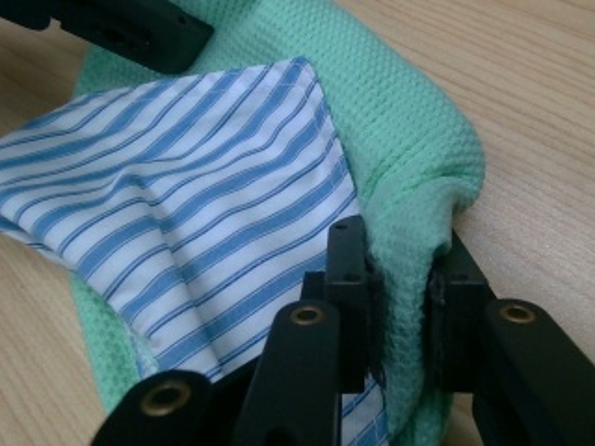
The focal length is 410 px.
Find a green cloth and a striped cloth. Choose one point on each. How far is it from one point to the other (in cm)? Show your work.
Green cloth: pixel (406, 134), depth ≈ 9.1 cm
Striped cloth: pixel (173, 184), depth ≈ 10.9 cm
Offset in the image plane ≈ 6.1 cm
Depth offset = 10.9 − 9.1 = 1.8 cm
Distance = √(offset in the image plane² + depth offset²) = √(6.1² + 1.8²) = 6.4 cm
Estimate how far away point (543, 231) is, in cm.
11.1
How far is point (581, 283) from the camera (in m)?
0.105
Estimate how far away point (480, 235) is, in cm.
11.3
